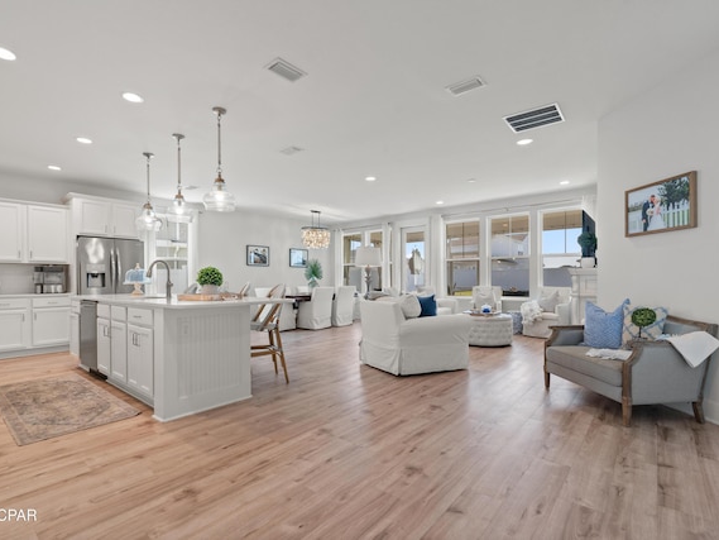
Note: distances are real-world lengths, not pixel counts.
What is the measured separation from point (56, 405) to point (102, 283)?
3.08m

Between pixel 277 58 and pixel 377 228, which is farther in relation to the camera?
pixel 377 228

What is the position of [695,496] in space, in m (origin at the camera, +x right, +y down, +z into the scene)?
(1.74, 1.17, 1.98)

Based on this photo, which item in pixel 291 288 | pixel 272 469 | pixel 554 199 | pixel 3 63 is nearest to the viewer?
pixel 272 469

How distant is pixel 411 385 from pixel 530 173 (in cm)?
398

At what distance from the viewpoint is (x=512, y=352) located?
5.61m

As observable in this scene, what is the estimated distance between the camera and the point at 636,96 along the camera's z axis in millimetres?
3482

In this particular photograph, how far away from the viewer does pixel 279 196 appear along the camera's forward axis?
7.40 metres

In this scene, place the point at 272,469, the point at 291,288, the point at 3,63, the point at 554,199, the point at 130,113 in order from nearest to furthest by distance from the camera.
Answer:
the point at 272,469, the point at 3,63, the point at 130,113, the point at 554,199, the point at 291,288

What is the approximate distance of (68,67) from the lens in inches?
110

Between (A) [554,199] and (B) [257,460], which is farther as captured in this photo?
(A) [554,199]

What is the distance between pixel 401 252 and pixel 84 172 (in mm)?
6891

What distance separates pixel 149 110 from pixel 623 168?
4.65 m

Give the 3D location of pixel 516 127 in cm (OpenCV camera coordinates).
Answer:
(169, -155, 407)

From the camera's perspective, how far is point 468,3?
2.21 meters

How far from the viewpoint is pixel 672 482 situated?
2.11 meters

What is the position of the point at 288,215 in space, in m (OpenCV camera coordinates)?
(-1.86, -1.42, 9.68)

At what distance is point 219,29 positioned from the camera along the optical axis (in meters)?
2.40

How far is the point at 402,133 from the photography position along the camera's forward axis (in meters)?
4.21

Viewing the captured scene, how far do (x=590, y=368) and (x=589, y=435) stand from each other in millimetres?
667

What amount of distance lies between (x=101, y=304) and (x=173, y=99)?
2292 millimetres

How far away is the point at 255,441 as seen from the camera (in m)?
2.57

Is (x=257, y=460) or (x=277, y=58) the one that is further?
(x=277, y=58)
